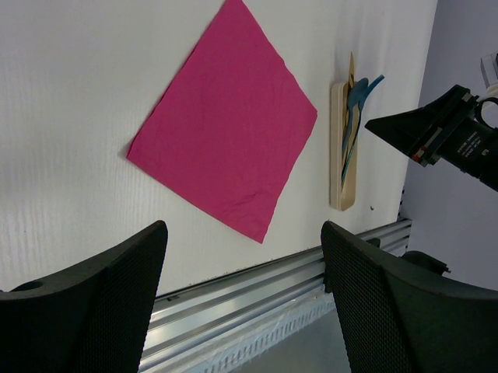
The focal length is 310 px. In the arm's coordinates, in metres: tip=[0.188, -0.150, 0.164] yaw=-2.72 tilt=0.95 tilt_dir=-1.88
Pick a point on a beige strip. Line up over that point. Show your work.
Beige strip: pixel (342, 187)
Spot straight below the gripper: (120, 179)
Error right in the image ≈ 0.342 m
Error up in the image ≈ -0.059 m
Image right, in the arm's axes = (cos(yaw), sin(yaw)) = (cos(-2.72), sin(-2.72)) = (-0.912, -0.409)
Image up, in the arm's axes = (-sin(yaw), cos(yaw)) = (0.409, -0.912)
Move = error right · image right + error up · image up = 0.342 · (-0.912, -0.409) + (-0.059) · (0.409, -0.912) = (-0.336, -0.086) m
Goal = tip + move = (0.188, -0.150) + (-0.336, -0.086) = (-0.148, -0.236) m
Distance to move = √((-0.336)² + (-0.086)²) = 0.347 m
Lined up before moving (within 0.02 m)? 0.347 ≥ 0.02, so no
